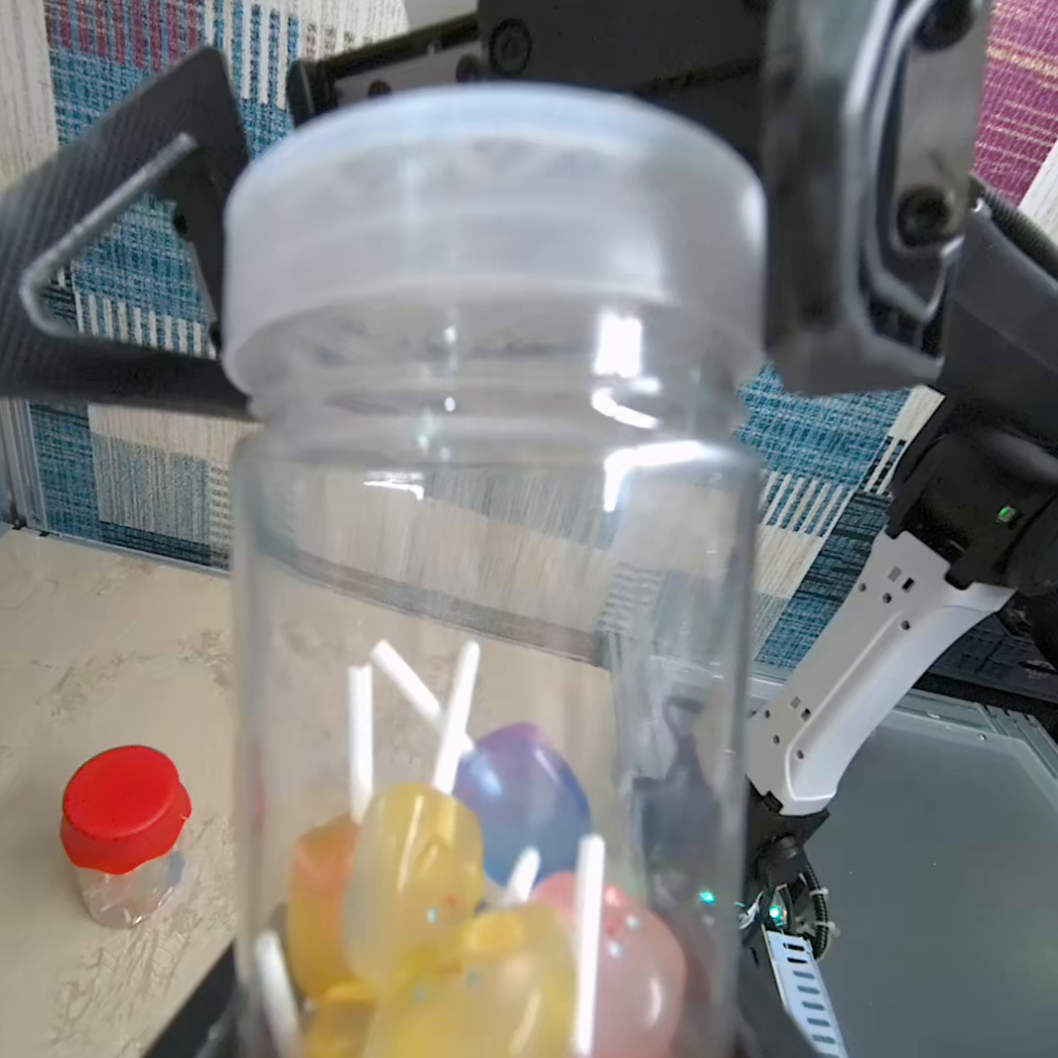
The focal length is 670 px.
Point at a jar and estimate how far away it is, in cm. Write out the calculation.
Pixel: (128, 802)
Opposite edges: (117, 926), (131, 747)
Span in the image = sqrt((131 - 117)**2 + (926 - 747)**2) = 180 px
Actual span ~ 11.1 cm
Distance from the camera = focal length * actual span / span in the image = 670 * 11.1 / 180 = 41.3 cm
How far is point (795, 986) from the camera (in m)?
0.516
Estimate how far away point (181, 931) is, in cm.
45.3
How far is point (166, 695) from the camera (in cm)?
60.0
